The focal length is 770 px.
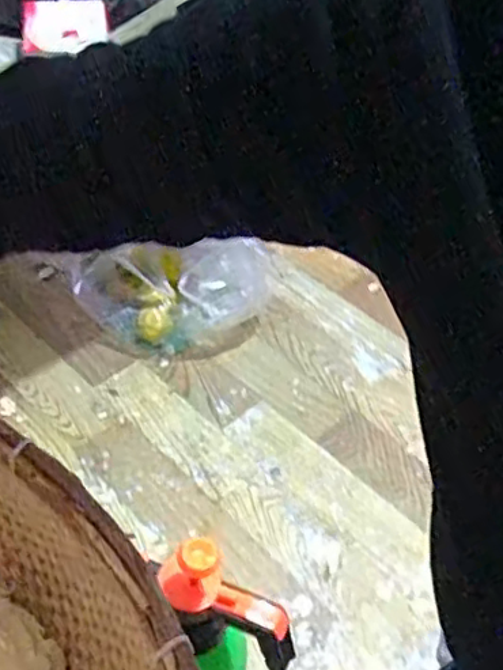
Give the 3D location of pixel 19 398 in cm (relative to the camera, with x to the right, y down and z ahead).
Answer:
(-33.7, 9.4, 109.4)

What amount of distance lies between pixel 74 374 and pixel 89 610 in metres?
0.61

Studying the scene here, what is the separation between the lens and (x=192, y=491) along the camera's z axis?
1.02 metres

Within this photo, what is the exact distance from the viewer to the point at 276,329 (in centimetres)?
125.2

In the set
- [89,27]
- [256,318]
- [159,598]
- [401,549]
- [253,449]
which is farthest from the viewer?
[256,318]

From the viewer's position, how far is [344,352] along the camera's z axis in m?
1.24

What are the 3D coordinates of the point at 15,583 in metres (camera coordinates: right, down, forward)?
(-0.193, 0.205, 0.612)

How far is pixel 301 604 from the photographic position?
927mm

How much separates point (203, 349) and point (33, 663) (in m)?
0.69

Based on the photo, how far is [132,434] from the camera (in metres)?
1.08

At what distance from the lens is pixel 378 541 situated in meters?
0.99

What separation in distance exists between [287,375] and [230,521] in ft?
0.92

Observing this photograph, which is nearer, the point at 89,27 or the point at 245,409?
the point at 89,27

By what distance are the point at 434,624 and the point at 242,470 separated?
30.9cm

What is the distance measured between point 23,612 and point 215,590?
15.3cm

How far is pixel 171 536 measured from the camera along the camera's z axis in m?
0.96

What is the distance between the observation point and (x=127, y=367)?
45.68 inches

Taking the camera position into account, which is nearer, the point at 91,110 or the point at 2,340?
the point at 91,110

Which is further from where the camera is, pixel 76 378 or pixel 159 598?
pixel 76 378

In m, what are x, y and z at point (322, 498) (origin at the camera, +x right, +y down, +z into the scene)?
(0.096, 0.221, 1.034)

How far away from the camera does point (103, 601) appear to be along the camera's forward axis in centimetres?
53.6

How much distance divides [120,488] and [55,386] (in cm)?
20.8

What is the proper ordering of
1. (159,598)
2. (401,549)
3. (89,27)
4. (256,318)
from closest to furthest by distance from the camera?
1. (159,598)
2. (89,27)
3. (401,549)
4. (256,318)
